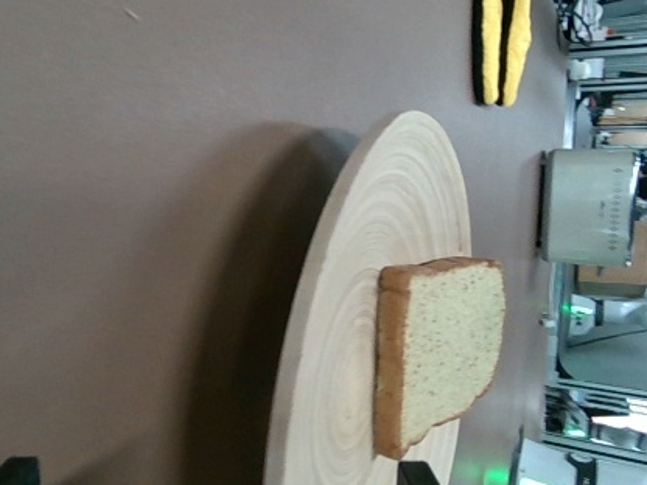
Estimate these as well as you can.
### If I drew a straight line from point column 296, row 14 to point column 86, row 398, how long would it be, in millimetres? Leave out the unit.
190

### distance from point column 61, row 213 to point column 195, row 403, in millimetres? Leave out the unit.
96

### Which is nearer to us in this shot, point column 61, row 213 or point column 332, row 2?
point column 61, row 213

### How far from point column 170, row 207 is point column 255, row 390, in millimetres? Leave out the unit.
101

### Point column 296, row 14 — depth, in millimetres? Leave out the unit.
273

